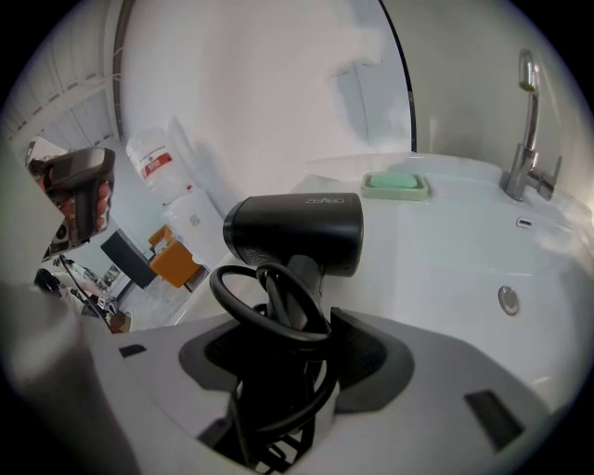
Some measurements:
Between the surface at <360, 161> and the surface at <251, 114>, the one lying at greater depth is the surface at <251, 114>.
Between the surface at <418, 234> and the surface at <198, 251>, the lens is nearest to the surface at <418, 234>.
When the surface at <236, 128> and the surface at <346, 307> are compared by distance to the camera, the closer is the surface at <346, 307>.
